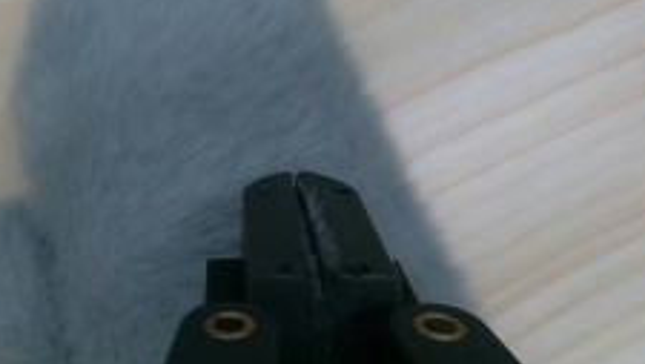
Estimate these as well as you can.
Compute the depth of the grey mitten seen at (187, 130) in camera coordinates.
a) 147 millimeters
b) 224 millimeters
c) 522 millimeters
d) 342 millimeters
a
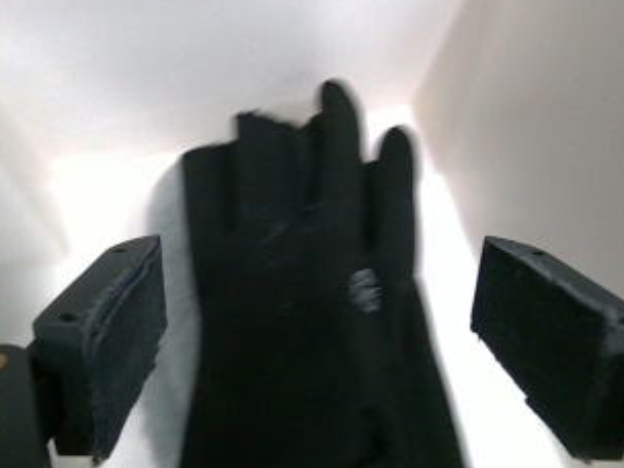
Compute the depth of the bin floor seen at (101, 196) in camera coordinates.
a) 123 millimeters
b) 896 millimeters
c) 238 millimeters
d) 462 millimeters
c
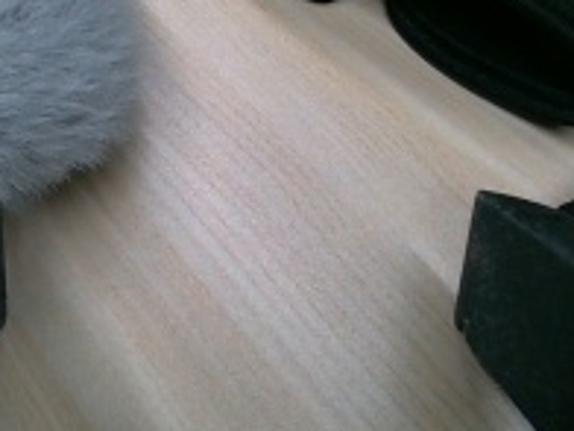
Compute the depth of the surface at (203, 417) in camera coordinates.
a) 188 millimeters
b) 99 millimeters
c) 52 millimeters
b
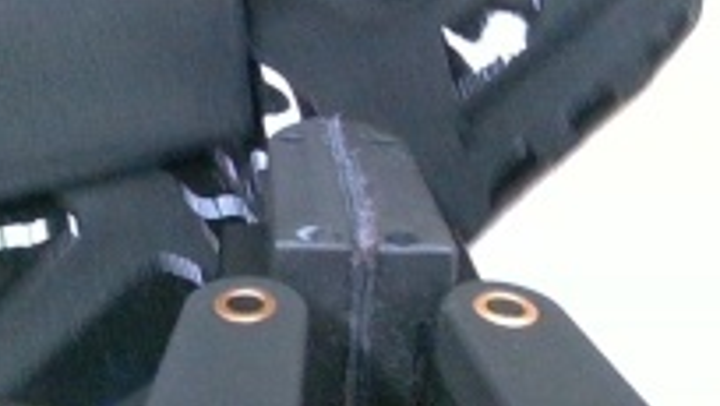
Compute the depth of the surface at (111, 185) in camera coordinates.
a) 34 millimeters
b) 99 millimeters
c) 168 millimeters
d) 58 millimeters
b
